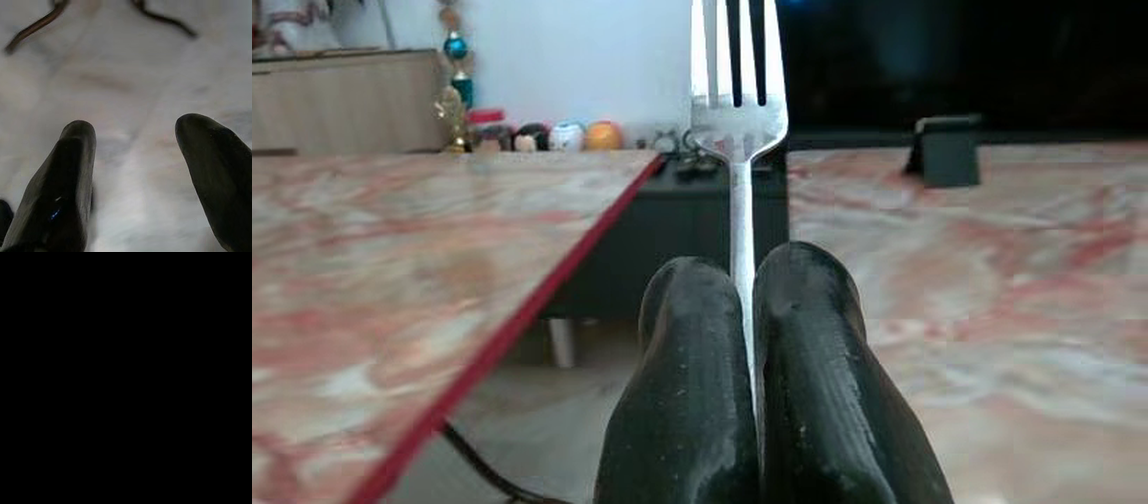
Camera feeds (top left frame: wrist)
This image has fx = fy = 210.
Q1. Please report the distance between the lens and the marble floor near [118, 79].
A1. 71.2 cm.

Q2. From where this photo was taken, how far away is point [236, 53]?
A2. 75.6 cm.

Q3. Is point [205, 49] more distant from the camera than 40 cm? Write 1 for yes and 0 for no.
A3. 1

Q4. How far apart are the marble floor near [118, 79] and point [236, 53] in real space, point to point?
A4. 42.1 cm.

